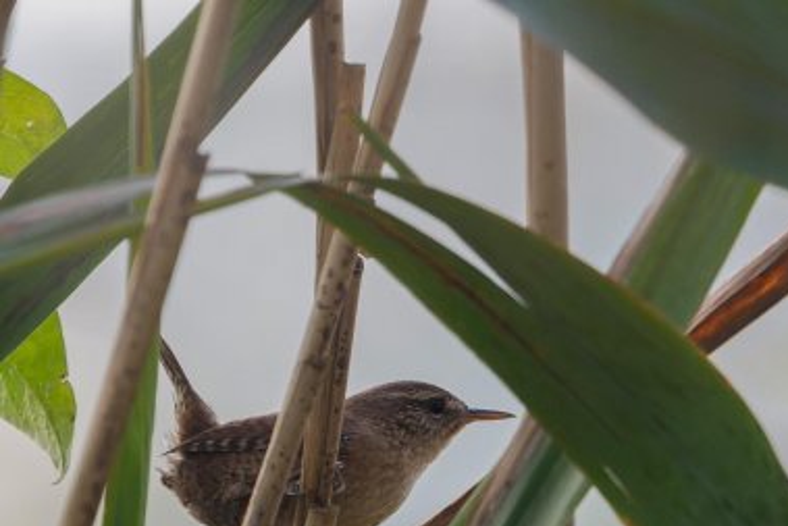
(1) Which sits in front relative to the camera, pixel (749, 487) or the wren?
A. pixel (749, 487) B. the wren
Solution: A. pixel (749, 487)
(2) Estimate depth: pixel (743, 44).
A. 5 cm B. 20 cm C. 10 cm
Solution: B. 20 cm
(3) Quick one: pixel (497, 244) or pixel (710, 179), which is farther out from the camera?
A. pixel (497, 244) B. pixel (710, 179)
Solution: B. pixel (710, 179)
